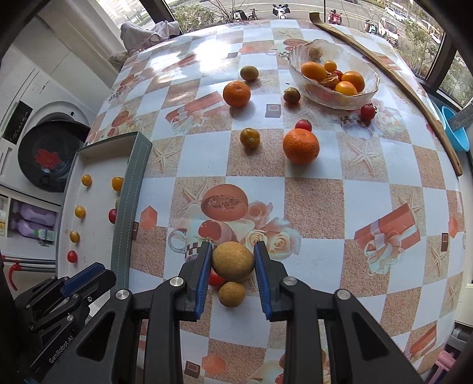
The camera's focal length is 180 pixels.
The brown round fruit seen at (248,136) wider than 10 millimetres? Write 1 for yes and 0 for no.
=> 1
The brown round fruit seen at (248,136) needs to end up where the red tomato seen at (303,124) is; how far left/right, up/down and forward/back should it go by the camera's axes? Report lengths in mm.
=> right 61; up 15; back 9
